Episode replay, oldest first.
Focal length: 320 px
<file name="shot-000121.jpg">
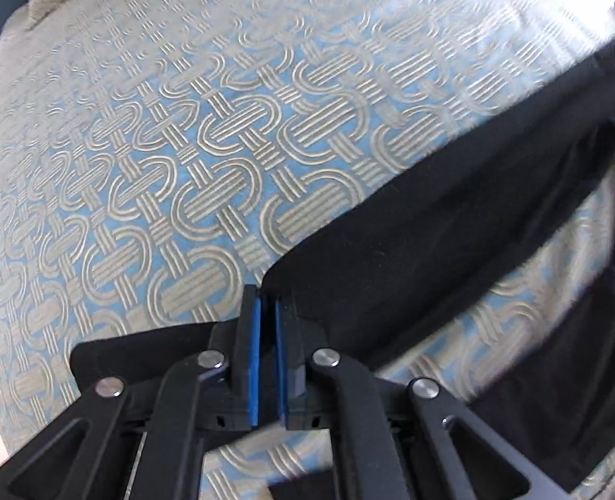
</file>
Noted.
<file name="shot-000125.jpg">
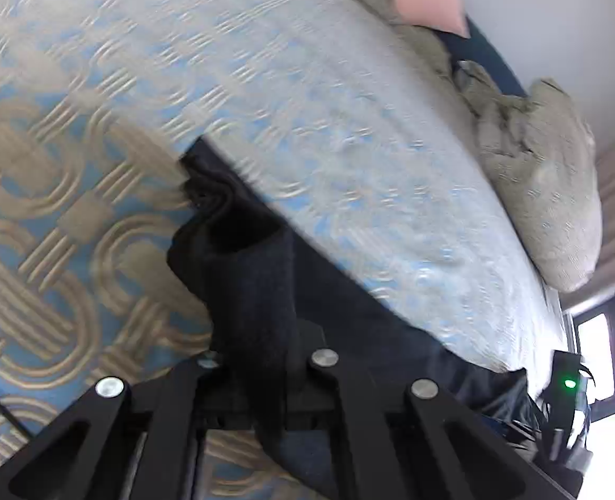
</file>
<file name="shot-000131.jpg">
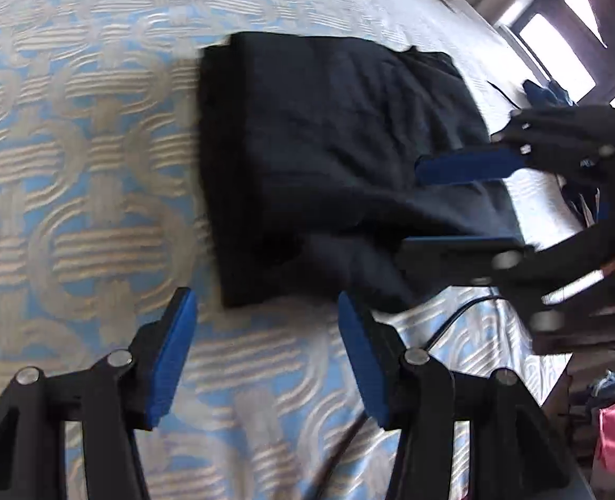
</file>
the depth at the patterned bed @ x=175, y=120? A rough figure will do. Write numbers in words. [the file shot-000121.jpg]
thirty centimetres
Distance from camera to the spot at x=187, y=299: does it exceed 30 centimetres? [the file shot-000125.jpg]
no
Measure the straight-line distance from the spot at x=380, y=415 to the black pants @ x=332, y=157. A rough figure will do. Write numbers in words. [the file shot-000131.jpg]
twelve centimetres
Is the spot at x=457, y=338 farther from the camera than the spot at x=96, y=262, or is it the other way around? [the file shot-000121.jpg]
the spot at x=96, y=262
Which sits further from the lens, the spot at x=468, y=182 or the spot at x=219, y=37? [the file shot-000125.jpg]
the spot at x=468, y=182
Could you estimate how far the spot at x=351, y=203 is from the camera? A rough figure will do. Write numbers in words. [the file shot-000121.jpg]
twenty-five centimetres
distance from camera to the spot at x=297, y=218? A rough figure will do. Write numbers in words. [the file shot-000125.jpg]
twenty-two centimetres
